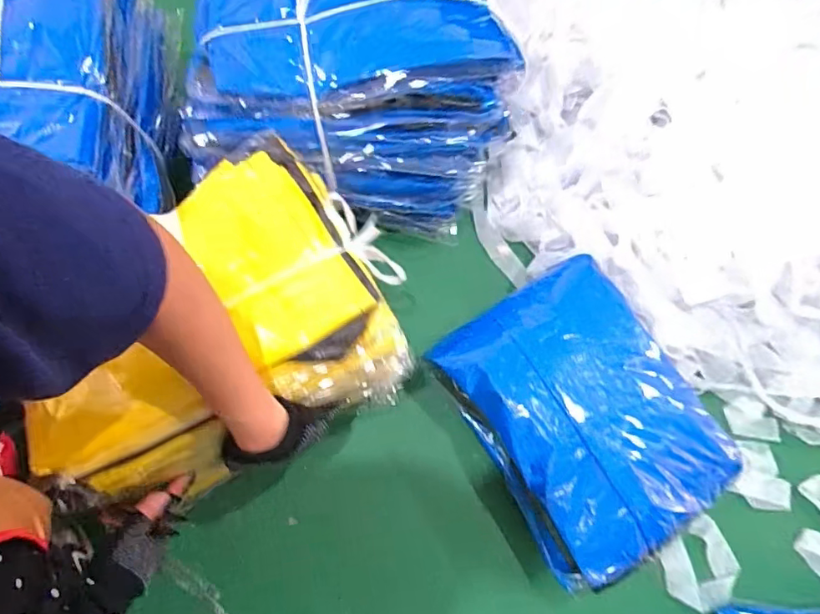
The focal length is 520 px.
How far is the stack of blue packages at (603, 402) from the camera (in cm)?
60.9
